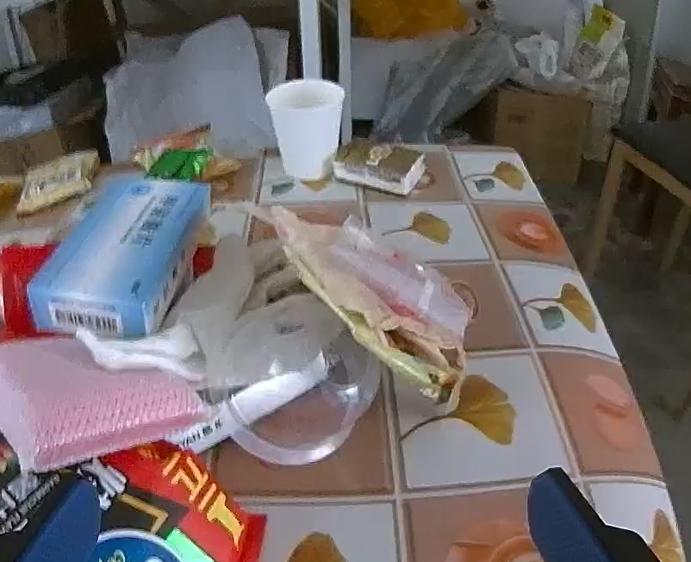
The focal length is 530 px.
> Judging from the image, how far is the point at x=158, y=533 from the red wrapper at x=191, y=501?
About 0.021 m apart.
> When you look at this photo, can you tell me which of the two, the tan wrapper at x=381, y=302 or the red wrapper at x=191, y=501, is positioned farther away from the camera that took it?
The tan wrapper is further.
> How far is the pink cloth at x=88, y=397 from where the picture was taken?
It's 0.184 m away.
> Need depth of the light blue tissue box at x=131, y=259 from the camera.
Around 0.266 m.
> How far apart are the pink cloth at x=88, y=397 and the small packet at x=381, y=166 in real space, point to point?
Close to 0.351 m.
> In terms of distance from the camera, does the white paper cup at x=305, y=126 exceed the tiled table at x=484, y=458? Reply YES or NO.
YES
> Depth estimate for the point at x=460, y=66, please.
1.289 m or so.
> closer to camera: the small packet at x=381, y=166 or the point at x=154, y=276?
It looks like the point at x=154, y=276 is nearer.
